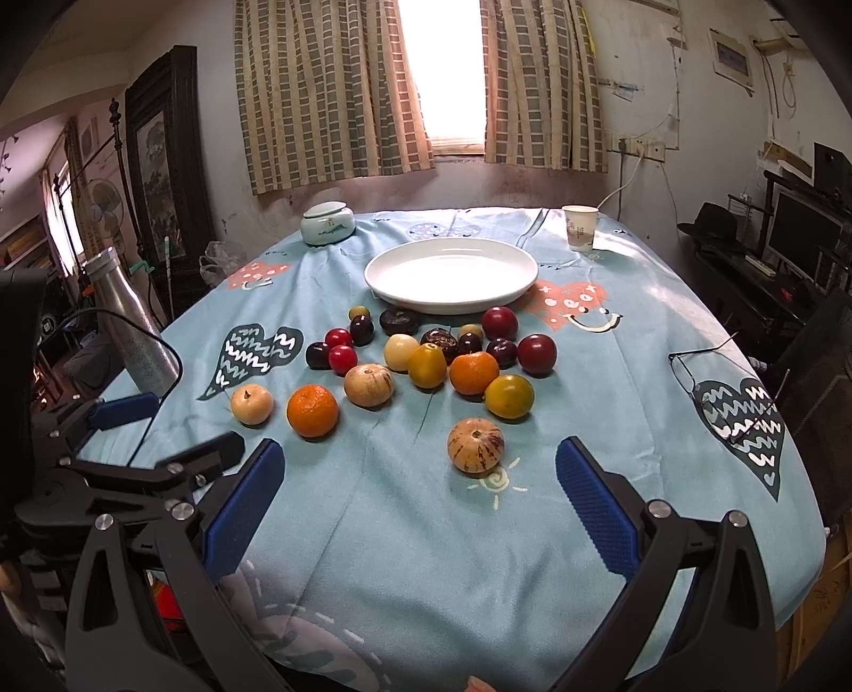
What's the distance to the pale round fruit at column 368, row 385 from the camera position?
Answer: Roughly 28.5 cm from the viewpoint.
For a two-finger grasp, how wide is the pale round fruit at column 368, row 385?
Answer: Approximately 4.6 cm.
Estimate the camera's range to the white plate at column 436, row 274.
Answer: Roughly 51.4 cm from the viewpoint.
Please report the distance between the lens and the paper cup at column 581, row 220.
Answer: About 53.0 cm from the camera.
